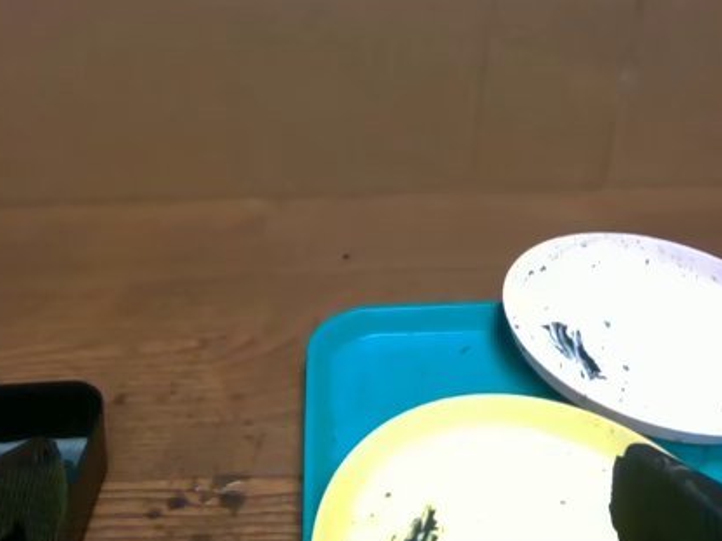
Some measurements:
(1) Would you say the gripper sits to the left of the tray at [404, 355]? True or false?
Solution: true
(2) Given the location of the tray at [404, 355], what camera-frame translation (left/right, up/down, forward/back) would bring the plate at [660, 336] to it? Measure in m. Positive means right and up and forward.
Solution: -0.169, -0.013, +0.004
